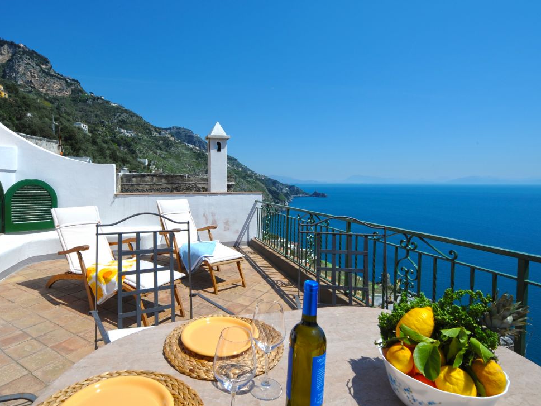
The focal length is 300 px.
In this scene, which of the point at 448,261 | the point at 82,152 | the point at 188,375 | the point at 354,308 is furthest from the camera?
the point at 82,152

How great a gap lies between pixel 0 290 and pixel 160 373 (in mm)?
3861

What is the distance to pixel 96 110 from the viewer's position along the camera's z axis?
35991mm

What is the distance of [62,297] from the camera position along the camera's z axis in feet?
11.1

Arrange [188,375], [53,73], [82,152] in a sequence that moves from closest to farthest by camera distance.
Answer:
[188,375], [82,152], [53,73]

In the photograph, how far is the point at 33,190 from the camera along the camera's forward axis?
487 cm

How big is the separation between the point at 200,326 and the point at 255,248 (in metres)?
4.66

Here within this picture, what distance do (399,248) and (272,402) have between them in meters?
2.20

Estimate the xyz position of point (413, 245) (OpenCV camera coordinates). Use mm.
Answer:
(1208, 357, 2725)

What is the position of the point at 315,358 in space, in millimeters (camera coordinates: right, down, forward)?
(100, 357, 723)

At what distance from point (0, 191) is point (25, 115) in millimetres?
23366

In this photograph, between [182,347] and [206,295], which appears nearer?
[182,347]

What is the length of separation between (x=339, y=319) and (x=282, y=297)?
243 centimetres

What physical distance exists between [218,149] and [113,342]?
5.23 m

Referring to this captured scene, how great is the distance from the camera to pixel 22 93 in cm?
2818

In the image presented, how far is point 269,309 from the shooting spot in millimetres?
1035

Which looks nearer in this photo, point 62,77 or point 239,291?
point 239,291

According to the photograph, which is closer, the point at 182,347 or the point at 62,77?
the point at 182,347

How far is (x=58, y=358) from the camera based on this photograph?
7.53 feet

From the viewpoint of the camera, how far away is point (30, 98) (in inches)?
1049

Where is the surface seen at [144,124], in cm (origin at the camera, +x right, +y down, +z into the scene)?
(-1636, -1010, 3696)

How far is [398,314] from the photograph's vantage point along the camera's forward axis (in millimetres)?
959

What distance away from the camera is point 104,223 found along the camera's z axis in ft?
17.8
